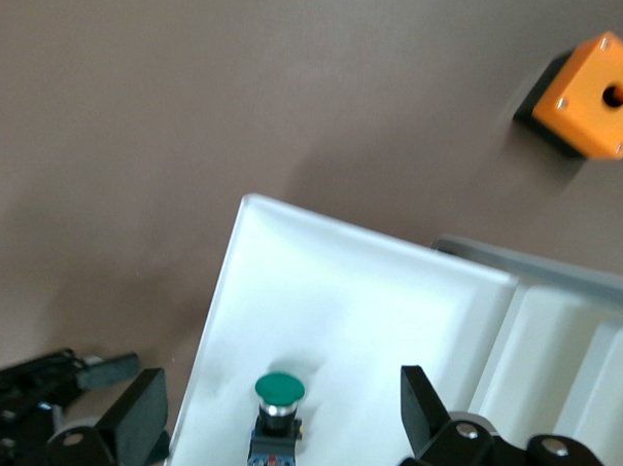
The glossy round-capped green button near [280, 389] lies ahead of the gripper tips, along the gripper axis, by 0.133 metres.
